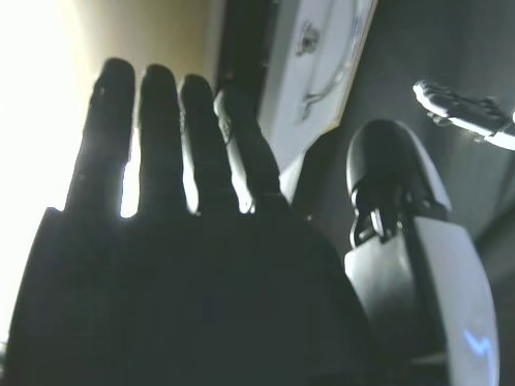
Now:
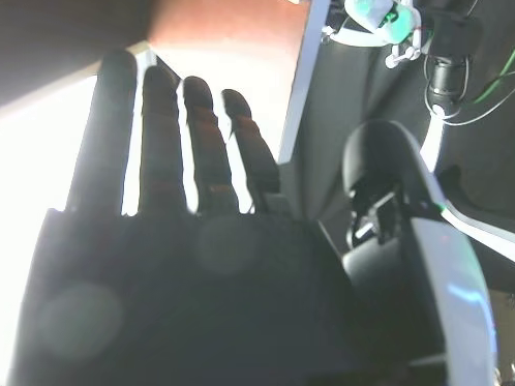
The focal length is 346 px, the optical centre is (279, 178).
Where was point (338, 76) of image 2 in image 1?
[473, 173]
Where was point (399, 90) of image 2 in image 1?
out of view
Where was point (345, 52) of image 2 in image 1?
[484, 151]
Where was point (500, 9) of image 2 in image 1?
out of view
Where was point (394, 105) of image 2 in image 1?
out of view
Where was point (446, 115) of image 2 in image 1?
out of view
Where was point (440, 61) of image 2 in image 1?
out of view
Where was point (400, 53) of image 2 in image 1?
out of view
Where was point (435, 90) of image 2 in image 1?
out of view
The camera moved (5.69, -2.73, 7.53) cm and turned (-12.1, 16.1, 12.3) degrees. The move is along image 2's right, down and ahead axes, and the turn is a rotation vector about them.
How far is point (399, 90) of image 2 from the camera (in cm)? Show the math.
Match in image 1: out of view, so can't triangulate
Depth by eye: about 88.9 cm
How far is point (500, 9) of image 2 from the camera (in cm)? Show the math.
Match in image 1: out of view, so can't triangulate
Depth by eye: about 75.3 cm
